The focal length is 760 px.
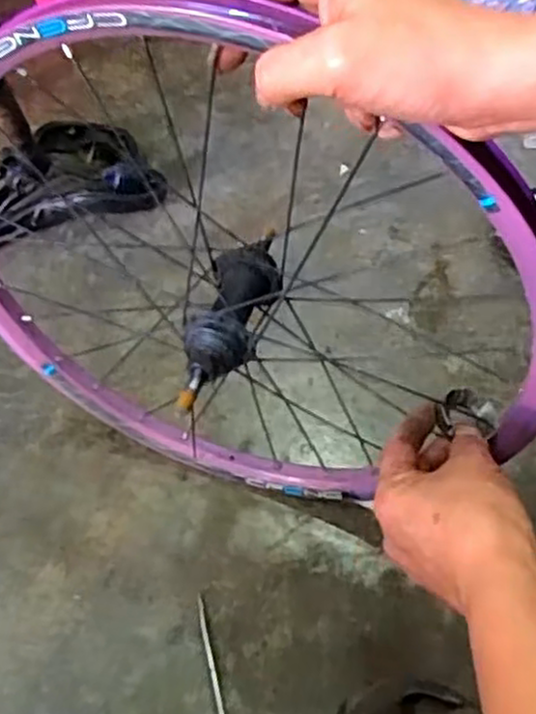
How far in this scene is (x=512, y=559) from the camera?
14.11 inches

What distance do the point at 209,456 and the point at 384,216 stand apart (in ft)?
1.11

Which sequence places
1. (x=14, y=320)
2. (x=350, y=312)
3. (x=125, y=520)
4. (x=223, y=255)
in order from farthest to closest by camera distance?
1. (x=350, y=312)
2. (x=125, y=520)
3. (x=14, y=320)
4. (x=223, y=255)

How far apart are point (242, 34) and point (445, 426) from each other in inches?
11.02

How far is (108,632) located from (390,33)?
488mm

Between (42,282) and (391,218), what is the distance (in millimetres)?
371

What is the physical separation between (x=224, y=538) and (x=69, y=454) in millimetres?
154

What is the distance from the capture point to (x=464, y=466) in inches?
16.24

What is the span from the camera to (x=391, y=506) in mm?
430

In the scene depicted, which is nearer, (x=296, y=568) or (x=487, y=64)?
(x=487, y=64)

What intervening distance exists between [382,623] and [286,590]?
0.260ft

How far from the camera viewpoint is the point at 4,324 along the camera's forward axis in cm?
58.0

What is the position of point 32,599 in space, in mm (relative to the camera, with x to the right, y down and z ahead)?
(-183, 188, 611)

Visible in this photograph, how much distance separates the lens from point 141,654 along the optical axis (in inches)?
23.24

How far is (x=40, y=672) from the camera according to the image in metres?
0.58

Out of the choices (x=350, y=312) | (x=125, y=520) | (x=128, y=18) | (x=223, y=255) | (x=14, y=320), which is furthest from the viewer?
(x=350, y=312)

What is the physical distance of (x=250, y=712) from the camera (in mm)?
569

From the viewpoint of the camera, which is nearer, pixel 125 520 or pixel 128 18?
pixel 128 18

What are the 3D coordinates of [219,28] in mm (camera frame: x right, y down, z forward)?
(-21, -145, 326)

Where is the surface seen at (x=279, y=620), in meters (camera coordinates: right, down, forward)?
(0.009, 0.205, 0.607)

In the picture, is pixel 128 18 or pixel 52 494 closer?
pixel 128 18

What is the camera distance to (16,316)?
0.58 meters

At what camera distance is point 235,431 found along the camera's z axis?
68.5 cm
